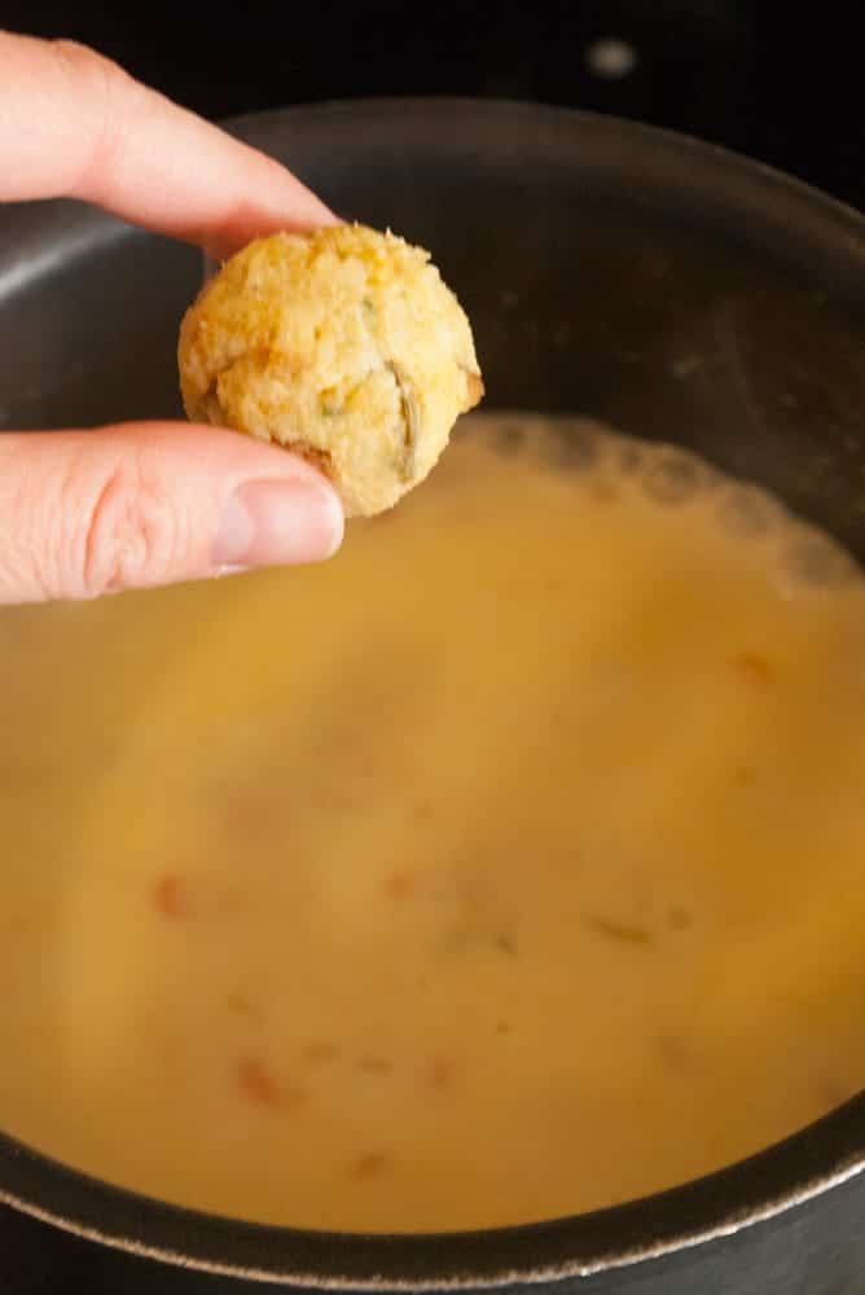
Question: Distance from pixel (57, 154) to pixel (743, 80)? (Unit: cm)
Answer: 12.7 cm

Question: I'd like to know the distance between pixel (699, 1100) and the dumpling ball at pixel (333, 356). (Unit: cm)
Answer: 10.9 cm

Question: Is pixel (743, 80) further away from the camera than the dumpling ball at pixel (333, 356)? Yes or no?
Answer: Yes

Question: Please tell me the depth of pixel (699, 1100) as seen from the camera. (Unit: cm)
Answer: 31.8 cm

